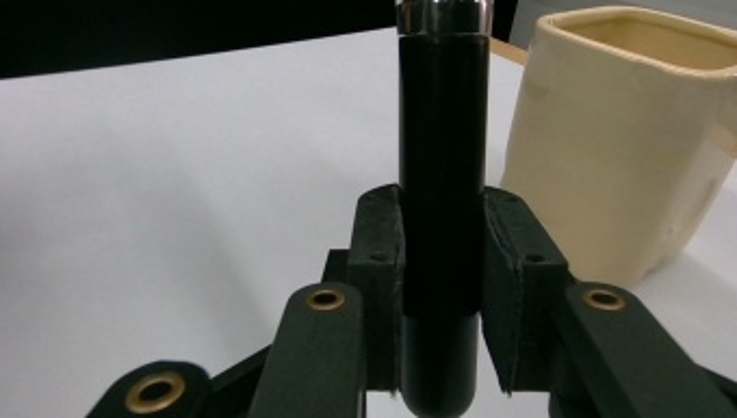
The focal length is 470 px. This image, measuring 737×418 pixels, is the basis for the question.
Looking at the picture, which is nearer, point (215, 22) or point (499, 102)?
point (499, 102)

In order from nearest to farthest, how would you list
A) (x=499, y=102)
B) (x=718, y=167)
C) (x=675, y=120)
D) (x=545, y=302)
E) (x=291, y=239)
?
(x=545, y=302) → (x=675, y=120) → (x=718, y=167) → (x=291, y=239) → (x=499, y=102)

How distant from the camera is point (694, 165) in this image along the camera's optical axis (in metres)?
0.17

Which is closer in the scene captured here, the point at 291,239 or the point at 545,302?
the point at 545,302

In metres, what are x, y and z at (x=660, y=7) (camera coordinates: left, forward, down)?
(-0.818, 1.249, -0.566)

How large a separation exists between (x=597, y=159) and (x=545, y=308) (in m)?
0.13

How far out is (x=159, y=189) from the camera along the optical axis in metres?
0.28

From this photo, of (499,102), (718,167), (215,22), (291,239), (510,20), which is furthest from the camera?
(510,20)

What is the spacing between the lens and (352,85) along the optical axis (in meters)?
0.41

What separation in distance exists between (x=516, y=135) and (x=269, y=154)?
16.4 cm

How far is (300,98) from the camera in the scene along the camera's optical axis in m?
0.39

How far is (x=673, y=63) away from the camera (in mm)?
215

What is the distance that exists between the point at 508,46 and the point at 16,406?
1.881 feet

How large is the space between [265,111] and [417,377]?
0.999 ft

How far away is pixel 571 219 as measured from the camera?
0.20 metres

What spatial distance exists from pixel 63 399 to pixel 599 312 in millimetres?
183

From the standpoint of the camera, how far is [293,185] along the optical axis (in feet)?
0.94

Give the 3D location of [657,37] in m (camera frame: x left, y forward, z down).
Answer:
(-0.141, 0.217, -0.083)

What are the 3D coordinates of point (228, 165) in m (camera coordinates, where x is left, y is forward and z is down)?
(0.087, 0.300, -0.027)

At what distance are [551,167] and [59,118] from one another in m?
0.34

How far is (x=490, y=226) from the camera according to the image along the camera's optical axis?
0.08 meters

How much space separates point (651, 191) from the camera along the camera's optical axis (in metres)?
0.18

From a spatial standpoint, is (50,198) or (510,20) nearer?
(50,198)
